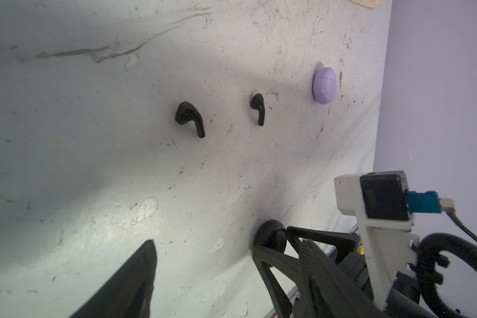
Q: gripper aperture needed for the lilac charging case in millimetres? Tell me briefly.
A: About 38 mm across.
